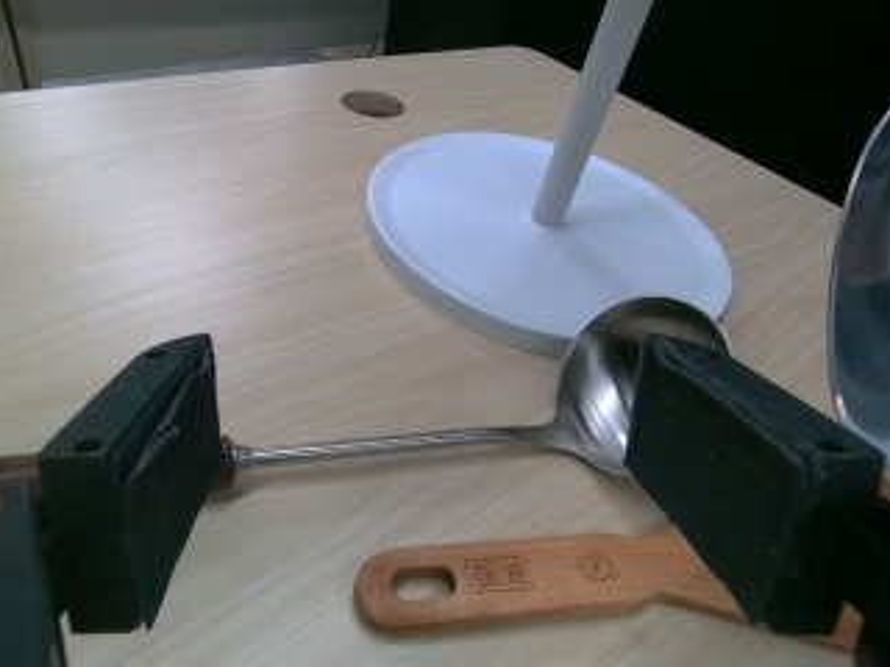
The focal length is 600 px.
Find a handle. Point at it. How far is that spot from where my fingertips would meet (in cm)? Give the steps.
Where the fingertips would meet: at (419, 368), depth ≈ 11.2 cm
Handle: at (582, 576), depth ≈ 19.0 cm
Ahead = object depth - fingertip depth = 19.0 - 11.2 = 7.8 cm
Right of the fingertips ≈ 5.9 cm
Down from the fingertips ≈ 7.1 cm
Distance = sqrt(ahead^2 + right^2 + down^2) = sqrt(7.8^2 + 5.9^2 + 7.1^2) = 12.1 cm
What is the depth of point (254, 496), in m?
0.20
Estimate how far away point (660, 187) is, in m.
0.41
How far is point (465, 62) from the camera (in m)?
0.55
